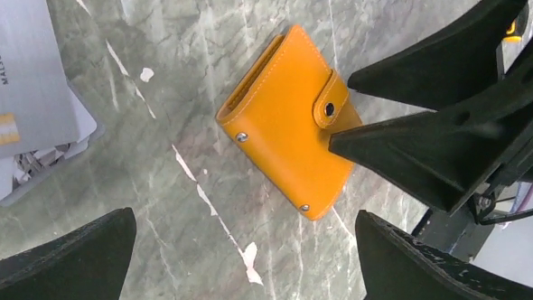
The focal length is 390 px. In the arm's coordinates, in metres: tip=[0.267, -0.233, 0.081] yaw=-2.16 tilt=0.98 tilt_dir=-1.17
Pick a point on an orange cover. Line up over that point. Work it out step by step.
Orange cover: pixel (287, 107)
Going straight down, the gripper lands at: (161, 191)
Error right in the image ≈ 0.073 m
Error up in the image ≈ 0.046 m
Image right, in the arm's axes = (cos(yaw), sin(yaw)) = (cos(-2.16), sin(-2.16)) = (-0.556, -0.831)
Image up, in the arm's axes = (-sin(yaw), cos(yaw)) = (0.831, -0.556)
Move = error right · image right + error up · image up = 0.073 · (-0.556, -0.831) + 0.046 · (0.831, -0.556) = (-0.002, -0.086) m
New position = tip + move = (0.267, -0.233) + (-0.002, -0.086) = (0.265, -0.319) m
Length of the move = √((-0.002)² + (-0.086)²) = 0.086 m
Lined up before moving (within 0.02 m)? 0.086 ≥ 0.02, so no
